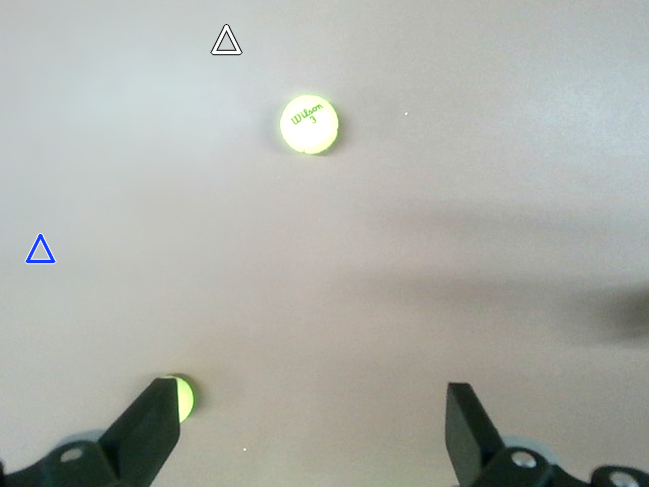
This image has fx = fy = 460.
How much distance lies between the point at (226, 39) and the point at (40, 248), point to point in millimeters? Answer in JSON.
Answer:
{"answer_mm": 379}
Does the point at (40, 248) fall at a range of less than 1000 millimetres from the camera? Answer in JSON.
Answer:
{"answer": true}
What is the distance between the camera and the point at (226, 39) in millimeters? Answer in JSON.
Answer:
{"answer_mm": 568}
